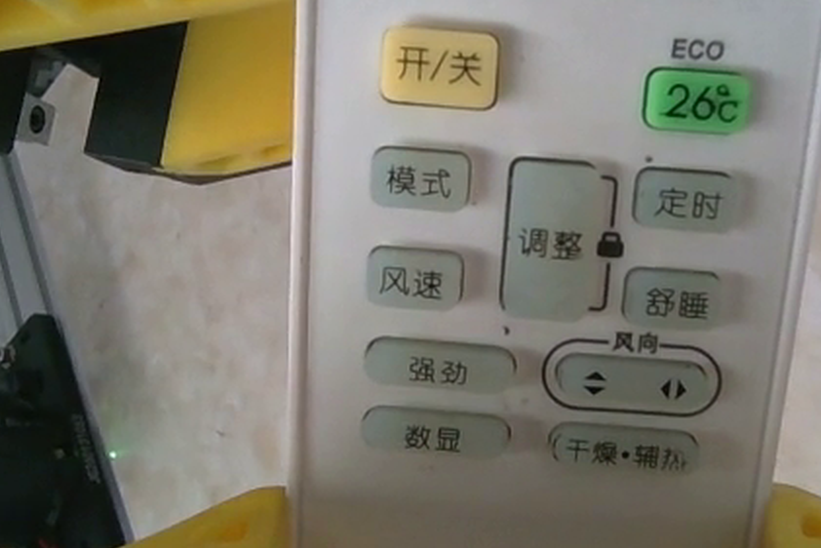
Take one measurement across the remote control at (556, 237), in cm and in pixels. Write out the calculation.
Actual size ≈ 5.2 cm
Edge pixels: (293, 229), (806, 245)
Size in the image = √((806 − 293)² + (245 − 229)²) = 513 px
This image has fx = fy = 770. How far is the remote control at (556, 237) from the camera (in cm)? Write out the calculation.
Depth = focal length × actual size ÷ size in the image = 770 × 5.2 ÷ 513 = 7.8 cm
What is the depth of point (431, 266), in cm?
7.8
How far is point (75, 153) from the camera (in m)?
0.484
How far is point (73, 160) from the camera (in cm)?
48.4
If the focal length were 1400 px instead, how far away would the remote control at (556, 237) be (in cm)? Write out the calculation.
Depth = focal length × actual size ÷ size in the image = 1400 × 5.2 ÷ 513 = 14.2 cm
